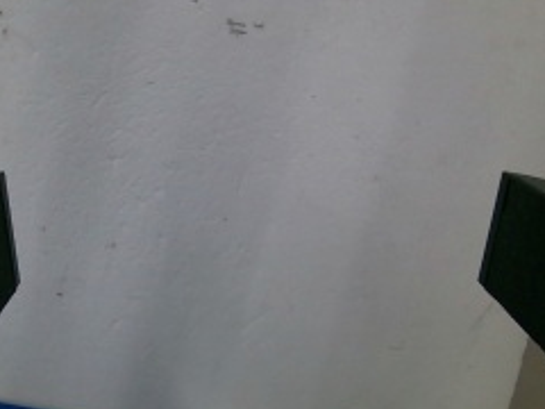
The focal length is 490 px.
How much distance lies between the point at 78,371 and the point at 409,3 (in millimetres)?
225

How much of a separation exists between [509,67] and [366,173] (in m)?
0.078

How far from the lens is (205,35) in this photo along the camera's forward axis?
20.9 cm

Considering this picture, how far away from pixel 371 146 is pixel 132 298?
12.9 centimetres

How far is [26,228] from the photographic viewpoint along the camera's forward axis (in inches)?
8.35

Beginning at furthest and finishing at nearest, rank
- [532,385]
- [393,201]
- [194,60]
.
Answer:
[532,385] → [393,201] → [194,60]

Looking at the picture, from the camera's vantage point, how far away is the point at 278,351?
23.7 centimetres

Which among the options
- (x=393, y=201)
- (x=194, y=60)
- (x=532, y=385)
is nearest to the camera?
(x=194, y=60)

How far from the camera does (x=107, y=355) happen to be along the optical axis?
227 millimetres

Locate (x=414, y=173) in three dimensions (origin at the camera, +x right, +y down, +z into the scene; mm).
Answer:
(63, -14, 232)

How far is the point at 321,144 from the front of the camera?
224 millimetres

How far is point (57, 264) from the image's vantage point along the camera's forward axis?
0.217 meters

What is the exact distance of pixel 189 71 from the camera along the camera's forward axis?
21.1 cm

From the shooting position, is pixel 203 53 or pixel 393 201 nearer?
pixel 203 53

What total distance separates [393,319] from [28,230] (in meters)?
0.174

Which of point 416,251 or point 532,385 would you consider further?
point 532,385

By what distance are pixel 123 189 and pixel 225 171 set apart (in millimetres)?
47

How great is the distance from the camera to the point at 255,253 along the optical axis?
0.749ft

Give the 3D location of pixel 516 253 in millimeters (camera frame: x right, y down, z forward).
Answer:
(45, 9, 99)

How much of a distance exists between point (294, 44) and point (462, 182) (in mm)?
98

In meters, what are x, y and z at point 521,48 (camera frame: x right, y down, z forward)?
(0.108, -0.069, 0.229)

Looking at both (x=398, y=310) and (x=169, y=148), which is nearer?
(x=169, y=148)

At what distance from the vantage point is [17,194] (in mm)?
209
